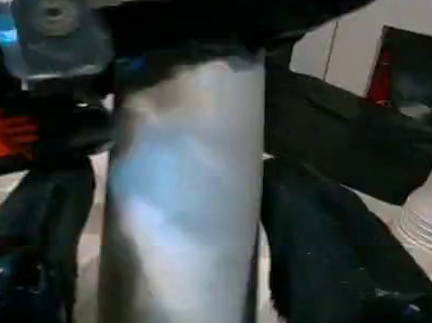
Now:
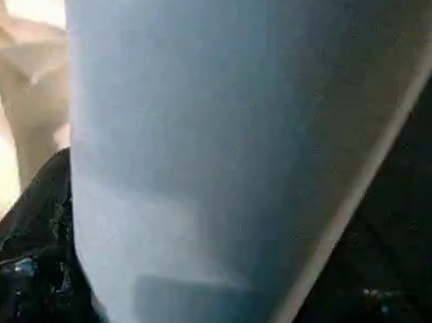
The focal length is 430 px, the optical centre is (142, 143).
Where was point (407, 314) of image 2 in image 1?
on the gripper
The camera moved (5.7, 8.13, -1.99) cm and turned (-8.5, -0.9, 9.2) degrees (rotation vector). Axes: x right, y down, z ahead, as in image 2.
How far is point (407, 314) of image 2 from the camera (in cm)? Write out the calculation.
In image 1: it moves with the camera, so can't triangulate
Depth ≈ 6.0 cm
